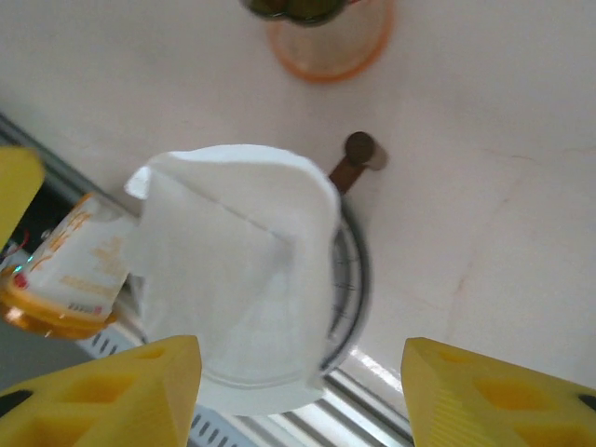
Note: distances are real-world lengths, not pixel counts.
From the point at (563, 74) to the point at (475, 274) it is 16.4 cm.
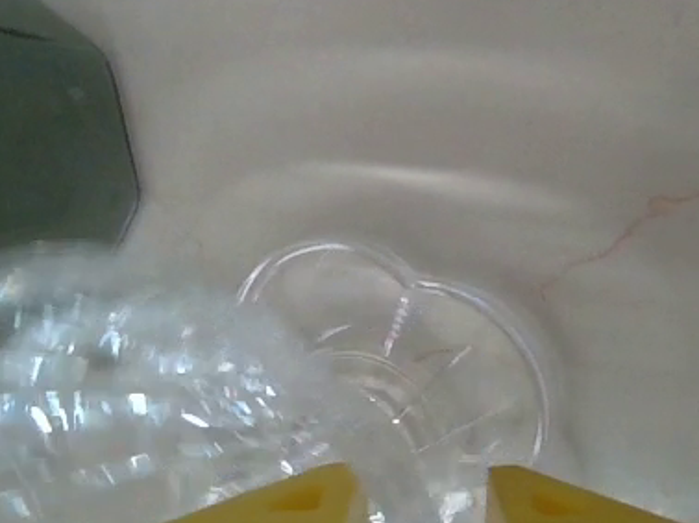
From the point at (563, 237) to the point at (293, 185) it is 6.3 cm.
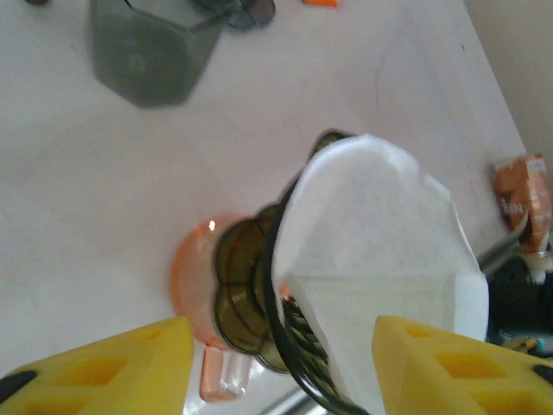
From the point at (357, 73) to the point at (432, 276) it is 32.5 cm.
